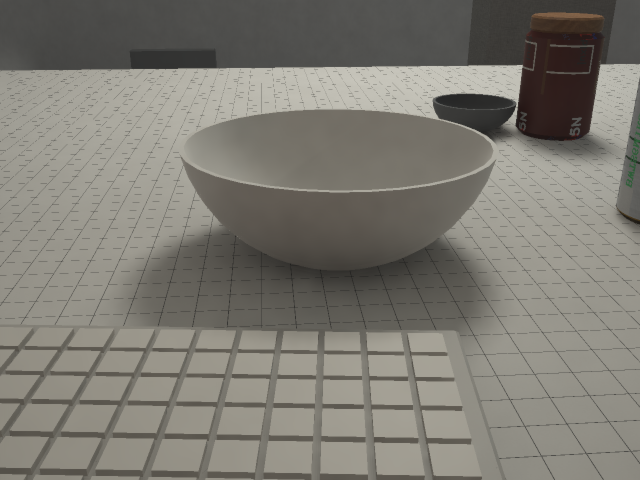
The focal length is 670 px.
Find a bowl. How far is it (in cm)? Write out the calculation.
Pixel: (474, 116)
Opposite edges: (435, 110), (512, 114)
Apparent size = sqrt((512 - 435)**2 + (114 - 110)**2) = 77 px
Actual size ~ 8.0 cm
Depth = focal length * actual size / apparent size = 670 * 8.0 / 77 = 69.6 cm
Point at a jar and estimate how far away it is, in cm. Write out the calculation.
Pixel: (560, 75)
Opposite edges: (553, 140), (568, 13)
Apparent size = sqrt((568 - 553)**2 + (140 - 13)**2) = 128 px
Actual size ~ 12.4 cm
Depth = focal length * actual size / apparent size = 670 * 12.4 / 128 = 64.9 cm
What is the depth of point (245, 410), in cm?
25.5
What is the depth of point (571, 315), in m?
0.358
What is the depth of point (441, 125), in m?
0.475
